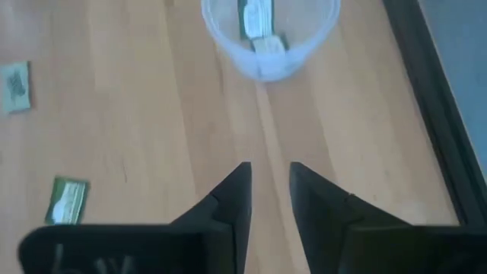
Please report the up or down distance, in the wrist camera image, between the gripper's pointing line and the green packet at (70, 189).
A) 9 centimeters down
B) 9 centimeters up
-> A
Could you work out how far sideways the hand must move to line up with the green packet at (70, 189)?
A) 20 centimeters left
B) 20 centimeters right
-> A
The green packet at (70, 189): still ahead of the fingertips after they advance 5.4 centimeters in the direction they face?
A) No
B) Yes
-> B
